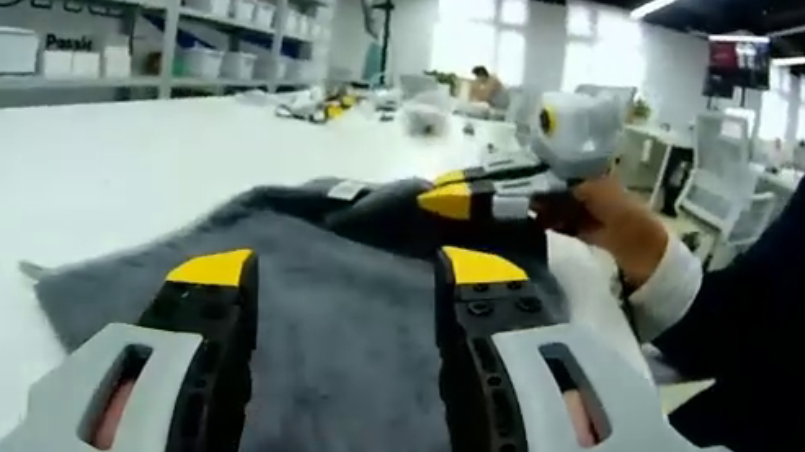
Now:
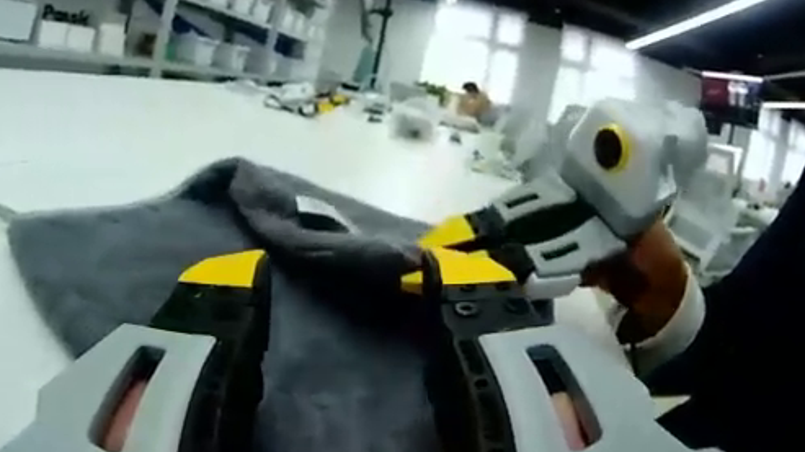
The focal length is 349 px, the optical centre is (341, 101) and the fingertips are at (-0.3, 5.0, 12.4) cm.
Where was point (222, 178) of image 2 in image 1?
[244, 209]
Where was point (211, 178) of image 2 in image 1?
[233, 210]
